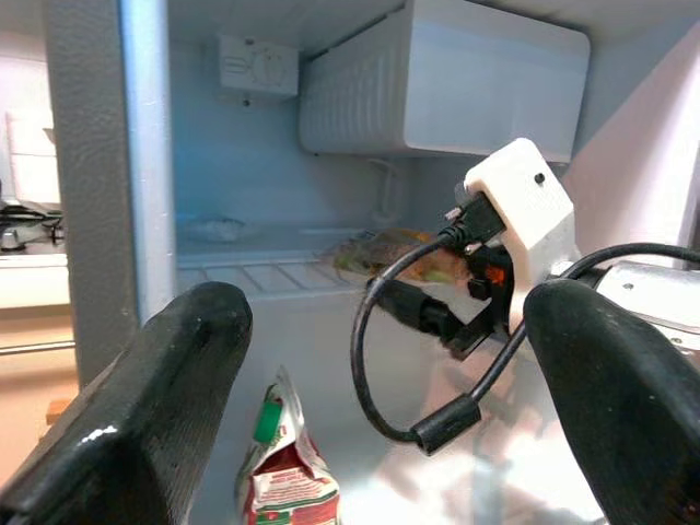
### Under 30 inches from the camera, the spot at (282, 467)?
Yes

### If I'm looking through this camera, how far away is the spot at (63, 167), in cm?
Close to 17 centimetres.

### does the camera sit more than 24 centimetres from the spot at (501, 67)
Yes

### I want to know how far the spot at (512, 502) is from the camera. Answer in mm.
Estimated at 355 millimetres.

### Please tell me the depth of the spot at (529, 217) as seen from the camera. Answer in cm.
About 21 centimetres.

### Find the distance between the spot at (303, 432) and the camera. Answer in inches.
It's 12 inches away.

